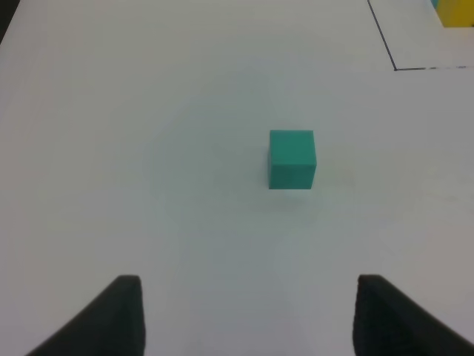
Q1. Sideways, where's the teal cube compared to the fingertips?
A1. It comes to 43 millimeters right.

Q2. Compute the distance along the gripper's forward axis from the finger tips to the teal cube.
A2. About 272 millimeters.

